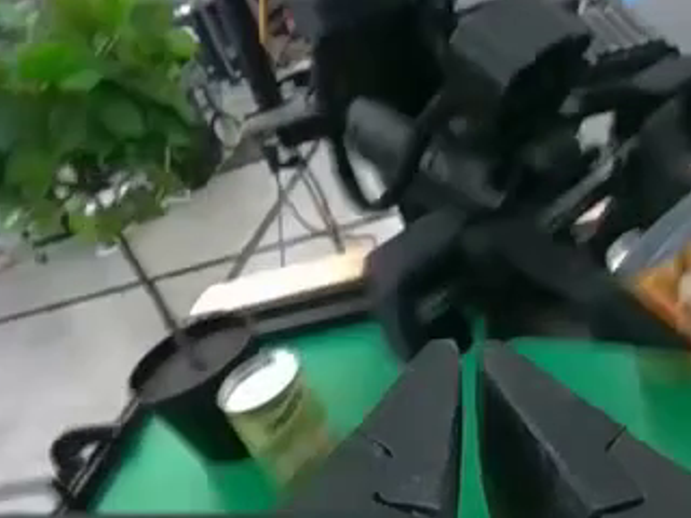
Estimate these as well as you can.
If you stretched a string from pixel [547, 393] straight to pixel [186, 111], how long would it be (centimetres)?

49.0 cm

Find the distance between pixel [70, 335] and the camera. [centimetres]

344.8 cm

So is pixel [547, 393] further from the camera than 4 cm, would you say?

yes

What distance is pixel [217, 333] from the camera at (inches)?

27.2 in

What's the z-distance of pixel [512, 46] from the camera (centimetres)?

27.1 cm

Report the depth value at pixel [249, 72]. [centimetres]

119.8 cm

